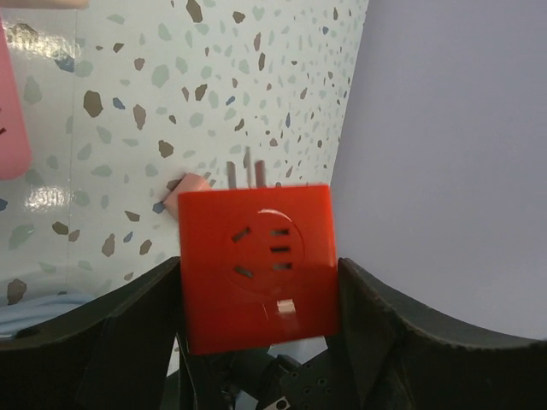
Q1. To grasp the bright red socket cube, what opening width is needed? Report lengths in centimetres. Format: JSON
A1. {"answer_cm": 6.0}

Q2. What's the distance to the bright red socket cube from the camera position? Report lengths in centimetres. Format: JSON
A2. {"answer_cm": 12.5}

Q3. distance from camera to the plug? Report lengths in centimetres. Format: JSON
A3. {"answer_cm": 12.5}

